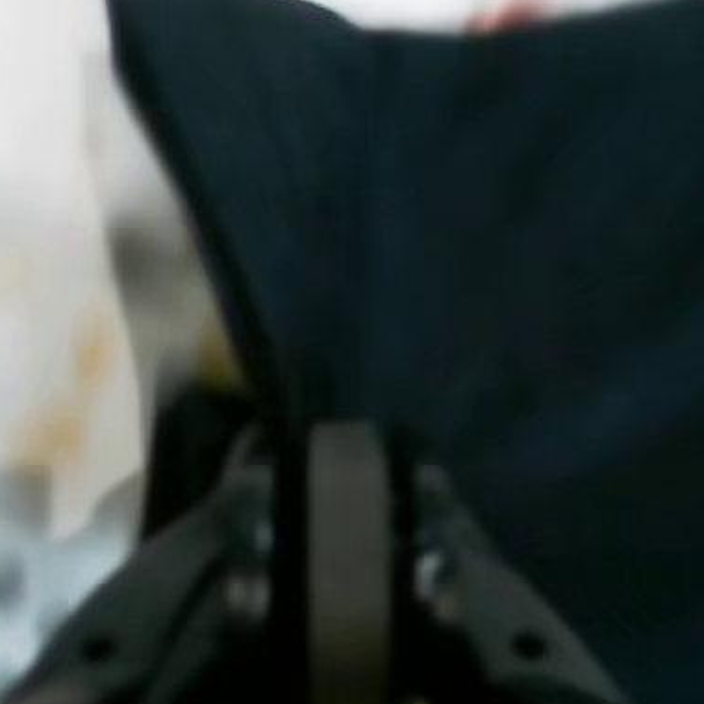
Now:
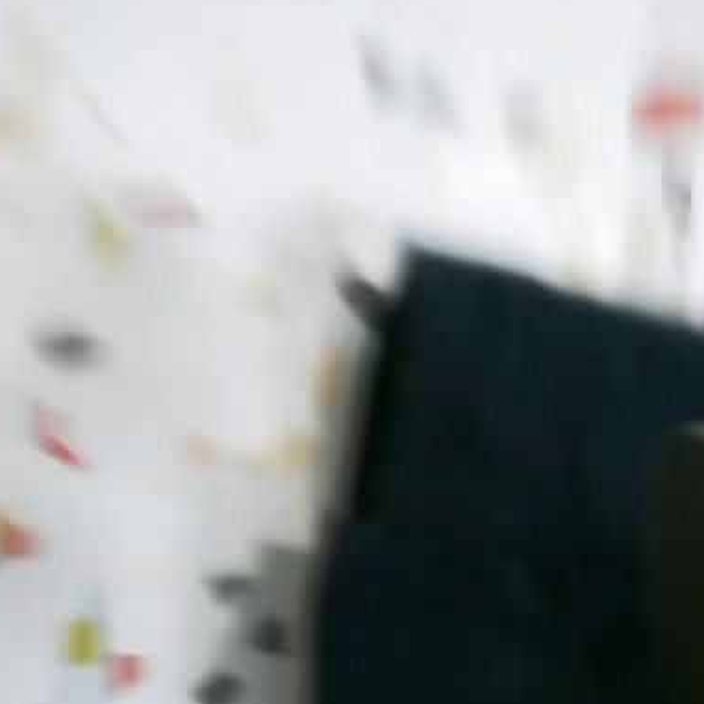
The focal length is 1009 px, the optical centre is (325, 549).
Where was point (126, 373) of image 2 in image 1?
out of view
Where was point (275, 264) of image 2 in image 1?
out of view
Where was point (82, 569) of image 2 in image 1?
out of view
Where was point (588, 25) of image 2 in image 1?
out of view
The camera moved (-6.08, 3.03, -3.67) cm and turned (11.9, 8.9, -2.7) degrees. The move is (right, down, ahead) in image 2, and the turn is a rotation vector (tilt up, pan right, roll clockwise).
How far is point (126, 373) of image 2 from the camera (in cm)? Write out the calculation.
Match in image 1: out of view, so can't triangulate
Depth ≈ 18.0 cm
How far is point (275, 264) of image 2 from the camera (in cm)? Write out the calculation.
Match in image 1: out of view, so can't triangulate
Depth ≈ 18.2 cm
